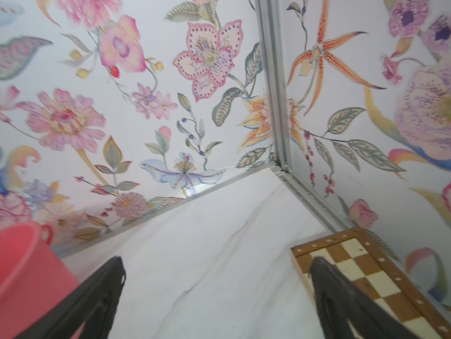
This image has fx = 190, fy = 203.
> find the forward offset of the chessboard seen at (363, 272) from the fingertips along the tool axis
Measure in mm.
Looks like 115 mm.
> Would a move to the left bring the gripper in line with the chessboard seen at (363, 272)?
Nope.
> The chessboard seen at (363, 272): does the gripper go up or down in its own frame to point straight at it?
Shift down.
